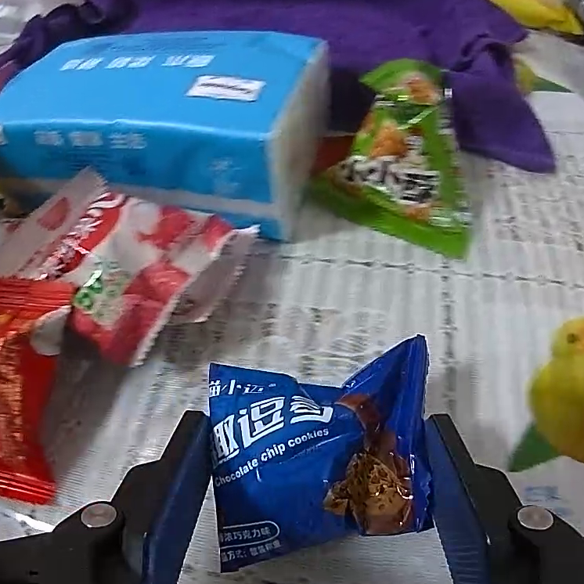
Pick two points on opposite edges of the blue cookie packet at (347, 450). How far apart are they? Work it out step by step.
True size ≈ 4.8 cm
Edge pixels: (212, 468), (423, 440)
Apparent size = √((423 − 212)² + (468 − 440)²) = 213 px
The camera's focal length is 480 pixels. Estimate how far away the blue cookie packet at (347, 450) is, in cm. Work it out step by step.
Depth = focal length × true size / apparent size = 480 × 4.8 / 213 = 10.8 cm
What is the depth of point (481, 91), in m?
0.211
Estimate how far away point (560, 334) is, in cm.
16.2
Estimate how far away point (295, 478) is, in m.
0.100
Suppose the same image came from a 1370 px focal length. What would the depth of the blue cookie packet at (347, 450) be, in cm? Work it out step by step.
Depth = focal length × true size / apparent size = 1370 × 4.8 / 213 = 30.9 cm
